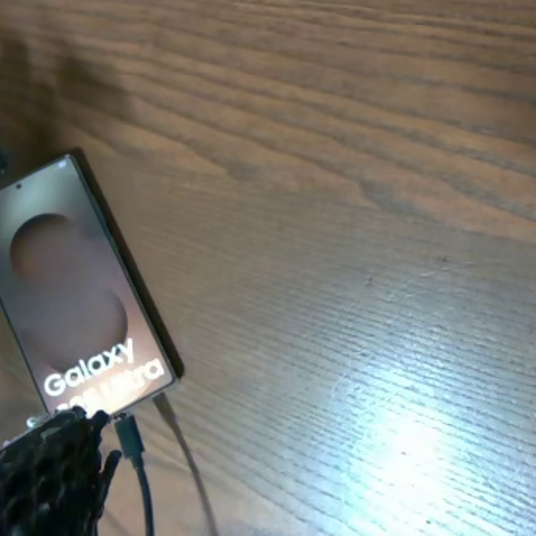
The phone located at (92, 338) — how long is it (inches)? Answer: 6.4 inches
I'd like the distance from the camera to the phone located at (92, 338). In inches, please. Answer: 12.3 inches
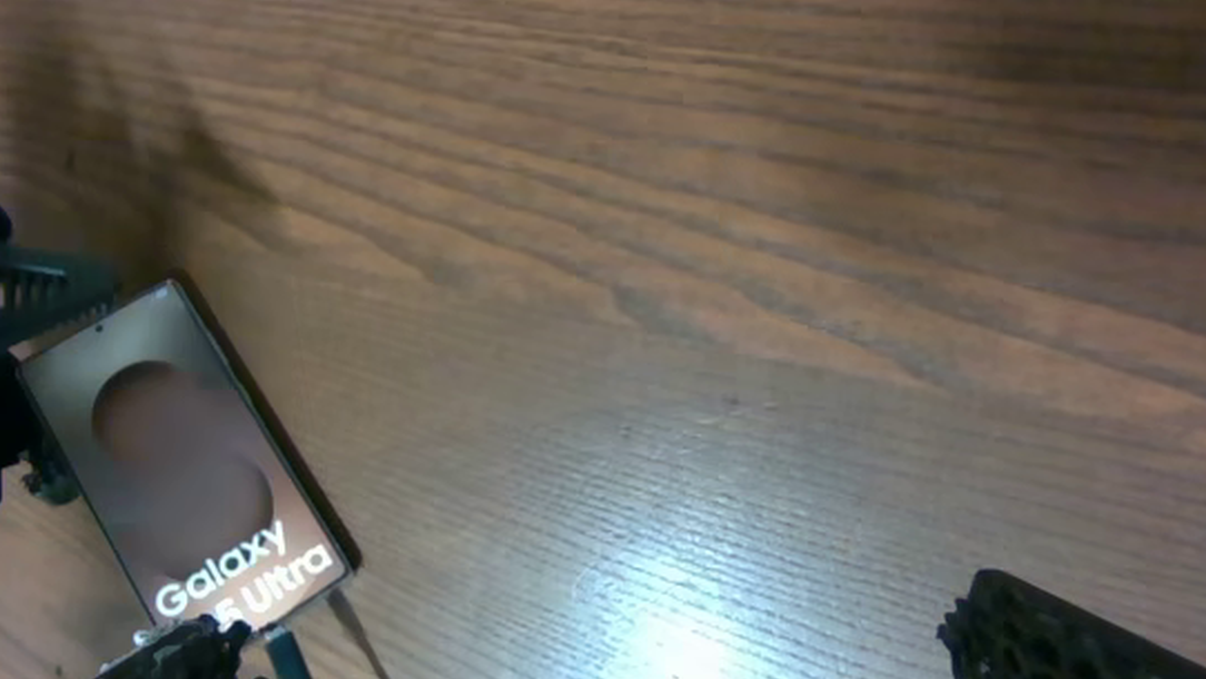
I'd like the distance from the camera to the phone located at (228, 535). In inches, please. Answer: 12.2 inches
